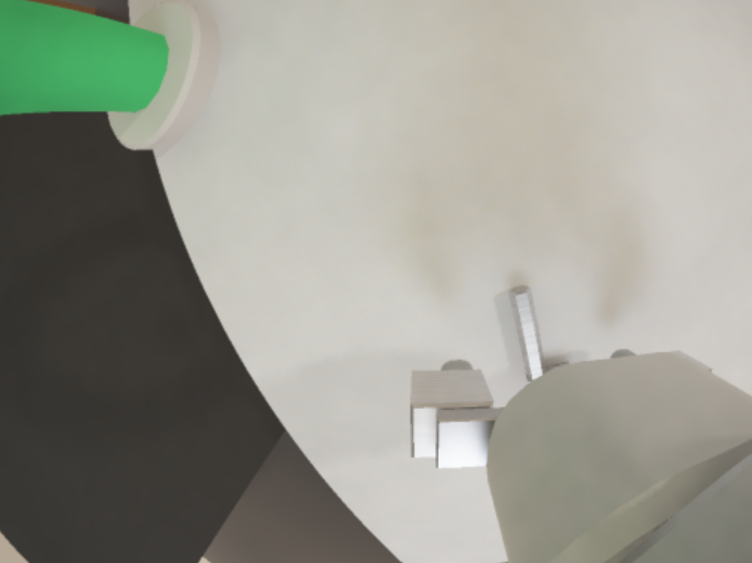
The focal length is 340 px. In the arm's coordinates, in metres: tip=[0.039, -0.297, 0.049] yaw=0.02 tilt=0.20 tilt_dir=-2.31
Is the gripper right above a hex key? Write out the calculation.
Hex key: at (529, 333)
Where the gripper would land: (539, 348)
Offset right in the image ≈ -0.007 m
Offset up in the image ≈ 0.008 m
Image right, in the arm's axes = (cos(yaw), sin(yaw)) = (cos(0.02), sin(0.02)) = (1.000, 0.020)
Image up, in the arm's axes = (-sin(yaw), cos(yaw)) = (-0.020, 1.000)
Move = offset right × image right + offset up × image up = -0.007 × (1.000, 0.020) + 0.008 × (-0.020, 1.000) = (-0.007, 0.008) m
Goal = tip + move = (0.039, -0.297) + (-0.007, 0.008) = (0.032, -0.289) m
Distance to move = √((-0.007)² + 0.008²) = 0.011 m
Lined up (within 0.02 m)? 0.011 < 0.02, so yes
